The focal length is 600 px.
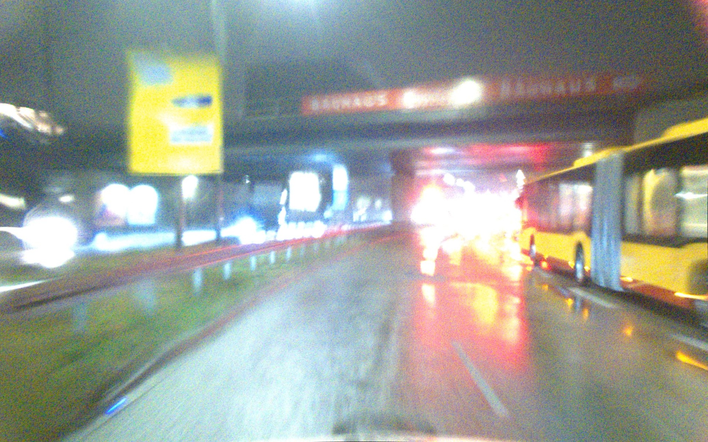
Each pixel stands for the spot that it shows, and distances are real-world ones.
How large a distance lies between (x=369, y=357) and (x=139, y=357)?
2.46 m

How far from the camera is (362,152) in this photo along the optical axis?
34.8m

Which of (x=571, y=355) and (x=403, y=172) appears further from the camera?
(x=403, y=172)

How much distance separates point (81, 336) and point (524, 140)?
91.0 feet

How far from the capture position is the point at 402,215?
5300cm

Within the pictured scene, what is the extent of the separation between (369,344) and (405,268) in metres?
10.5

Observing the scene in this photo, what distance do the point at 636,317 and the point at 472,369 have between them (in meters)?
5.02

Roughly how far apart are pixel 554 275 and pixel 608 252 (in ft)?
13.9

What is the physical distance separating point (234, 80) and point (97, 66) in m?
3.40

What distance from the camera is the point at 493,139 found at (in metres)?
31.7

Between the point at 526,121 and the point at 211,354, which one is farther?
the point at 526,121

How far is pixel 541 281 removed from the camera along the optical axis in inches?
606

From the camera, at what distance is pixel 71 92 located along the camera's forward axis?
1475cm

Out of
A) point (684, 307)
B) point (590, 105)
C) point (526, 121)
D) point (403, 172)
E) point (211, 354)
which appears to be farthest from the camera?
point (403, 172)

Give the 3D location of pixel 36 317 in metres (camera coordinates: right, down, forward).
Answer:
(-2.70, 0.80, 4.98)

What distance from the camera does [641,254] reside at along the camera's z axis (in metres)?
10.7

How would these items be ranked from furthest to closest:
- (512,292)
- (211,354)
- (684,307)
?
(512,292) → (684,307) → (211,354)

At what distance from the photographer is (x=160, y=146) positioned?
15.4 metres

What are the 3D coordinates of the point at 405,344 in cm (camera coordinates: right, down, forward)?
(57, 152, 742)

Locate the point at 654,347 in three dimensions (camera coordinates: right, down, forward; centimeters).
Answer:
(378, 159, 764)

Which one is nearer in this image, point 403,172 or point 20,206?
point 403,172

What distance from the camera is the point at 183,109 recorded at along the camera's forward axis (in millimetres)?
15363

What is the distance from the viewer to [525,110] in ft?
95.4
